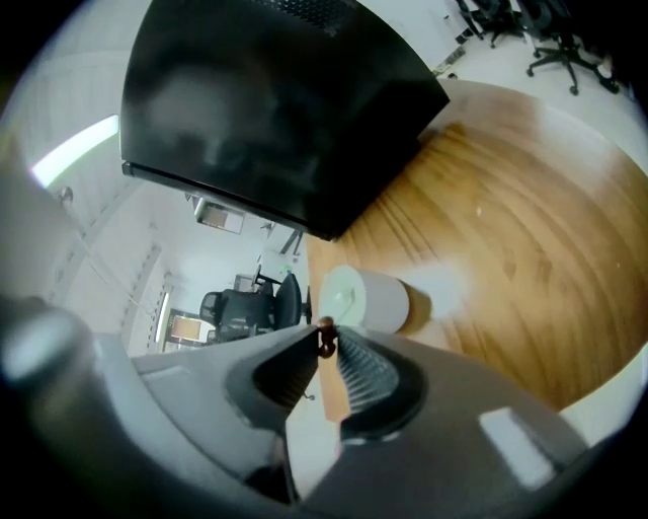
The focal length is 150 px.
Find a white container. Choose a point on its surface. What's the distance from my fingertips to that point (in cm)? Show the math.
Where the fingertips would meet: at (316, 325), depth: about 10.7 cm
White container: at (368, 299), depth: about 13.9 cm
Forward = object depth - fingertip depth = 13.9 - 10.7 = 3.2 cm
Right of the fingertips: about 4.7 cm
Down from the fingertips: about -0.9 cm
Total distance = sqrt(forward^2 + right^2 + down^2) = sqrt(3.2^2 + 4.7^2 + (-0.9)^2) = 5.8 cm
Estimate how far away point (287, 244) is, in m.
2.92
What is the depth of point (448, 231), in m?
0.16
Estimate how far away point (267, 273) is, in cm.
277.1
